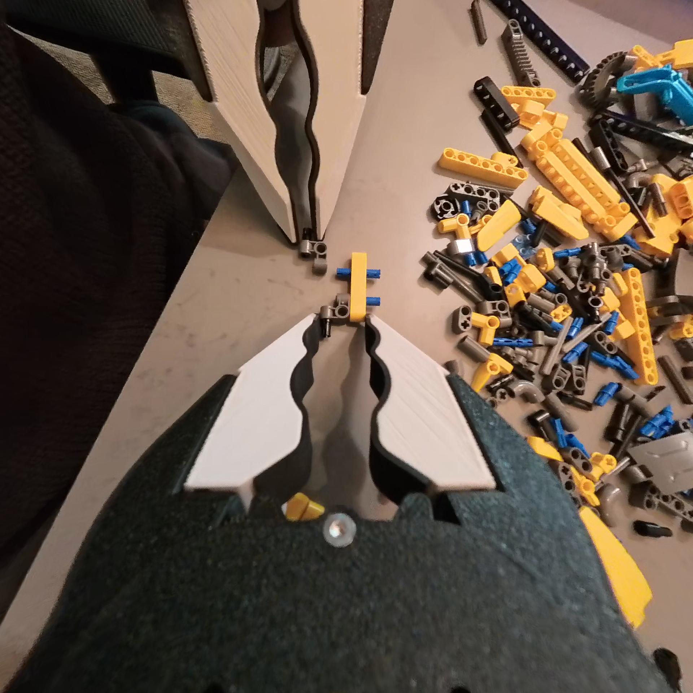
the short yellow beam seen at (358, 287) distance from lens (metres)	0.153
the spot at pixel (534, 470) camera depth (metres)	0.067
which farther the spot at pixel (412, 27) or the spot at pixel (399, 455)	spot at pixel (412, 27)
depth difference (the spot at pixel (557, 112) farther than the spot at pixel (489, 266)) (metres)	0.030
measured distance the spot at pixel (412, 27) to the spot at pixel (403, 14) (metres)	0.011
